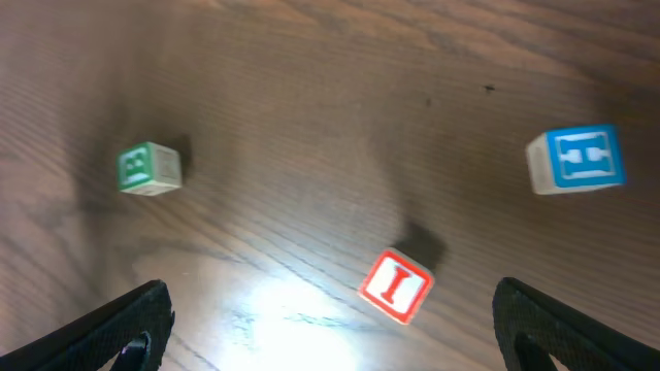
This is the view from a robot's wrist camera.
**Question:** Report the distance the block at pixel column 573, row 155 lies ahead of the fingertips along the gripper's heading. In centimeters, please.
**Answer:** ~8.7 cm

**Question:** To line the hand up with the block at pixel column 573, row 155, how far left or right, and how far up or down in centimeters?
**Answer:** right: 12.4 cm, up: 1.5 cm

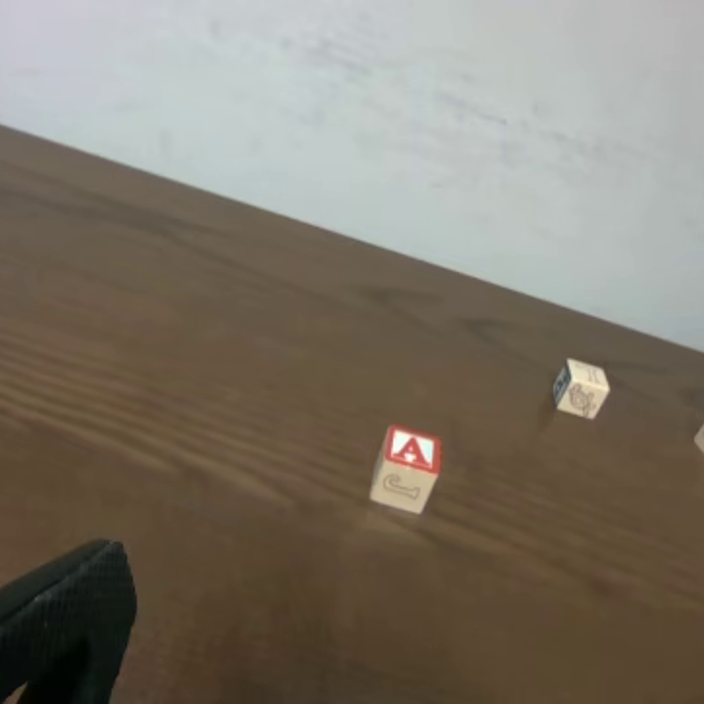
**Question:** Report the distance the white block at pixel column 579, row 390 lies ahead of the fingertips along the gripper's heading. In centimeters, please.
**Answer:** ~32.9 cm

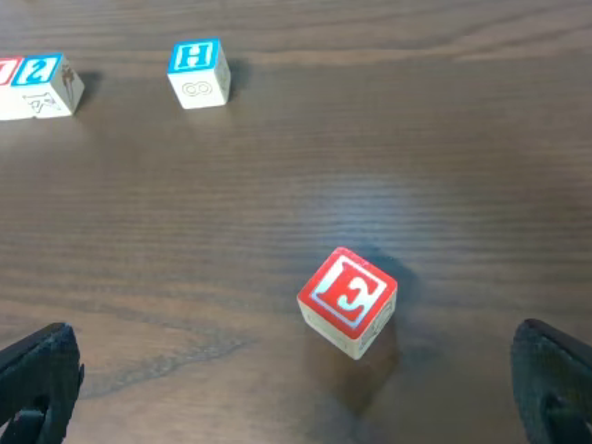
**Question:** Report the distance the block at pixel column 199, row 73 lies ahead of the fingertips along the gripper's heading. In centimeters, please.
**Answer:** ~20.5 cm

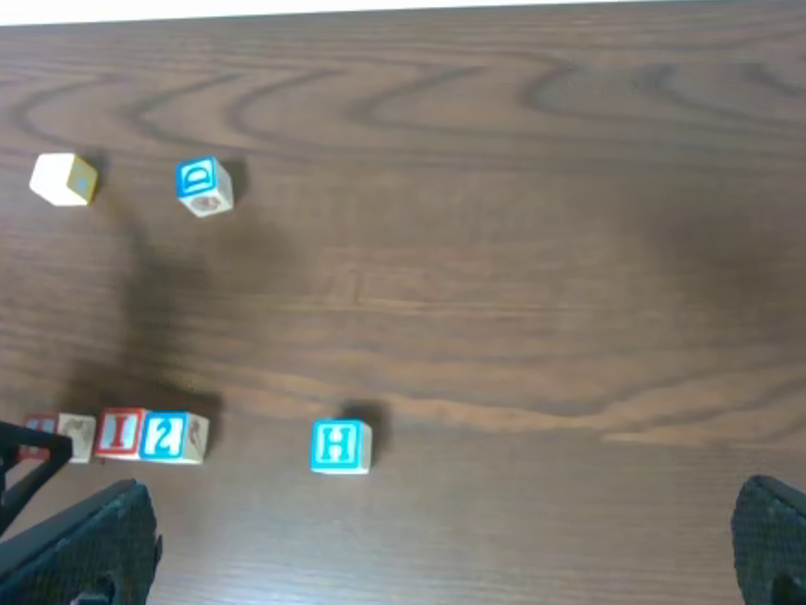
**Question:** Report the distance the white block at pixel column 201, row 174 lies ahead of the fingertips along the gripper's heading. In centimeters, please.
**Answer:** ~36.6 cm

